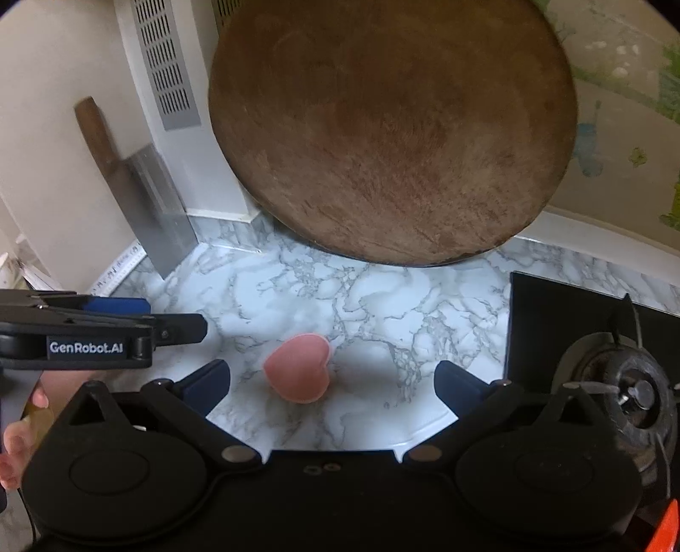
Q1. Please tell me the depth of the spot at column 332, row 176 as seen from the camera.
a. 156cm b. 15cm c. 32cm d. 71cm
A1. c

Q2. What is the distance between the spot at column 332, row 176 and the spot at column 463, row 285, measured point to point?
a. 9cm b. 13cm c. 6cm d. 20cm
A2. d

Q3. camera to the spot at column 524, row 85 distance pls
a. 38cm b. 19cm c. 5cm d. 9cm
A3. b

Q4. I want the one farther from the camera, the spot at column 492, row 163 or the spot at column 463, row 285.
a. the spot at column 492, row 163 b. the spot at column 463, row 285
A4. b

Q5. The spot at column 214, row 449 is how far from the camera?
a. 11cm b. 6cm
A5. b

